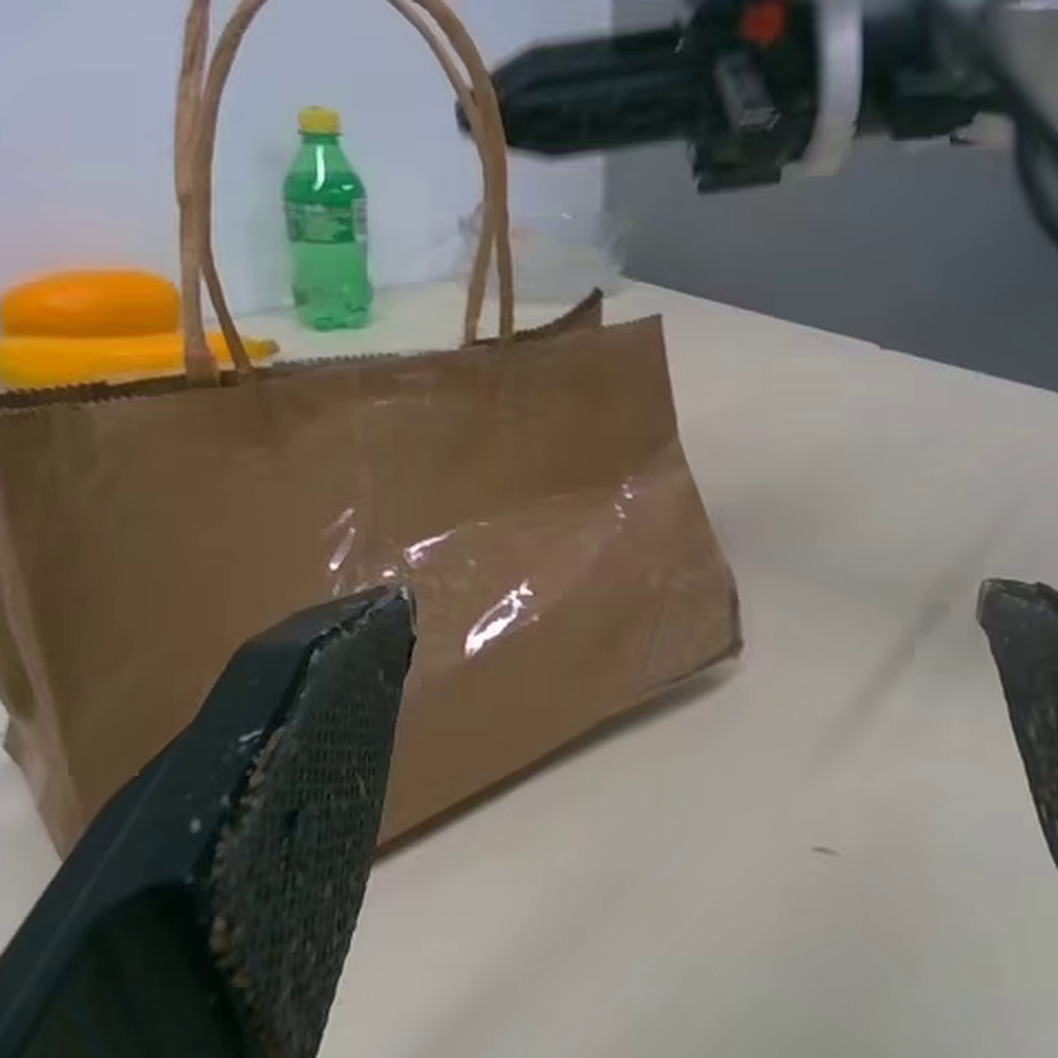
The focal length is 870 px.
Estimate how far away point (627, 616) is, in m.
0.28
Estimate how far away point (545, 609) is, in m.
0.26
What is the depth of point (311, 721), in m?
0.07
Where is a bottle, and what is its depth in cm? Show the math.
Location: (327, 203)
Edge pixels: (318, 108), (333, 327)
Span in the image = √((333 - 318)² + (327 - 108)²) = 220 px
True span ≈ 16.0 cm
Depth = focal length × true span / span in the image = 870 × 16.0 / 220 = 63.3 cm
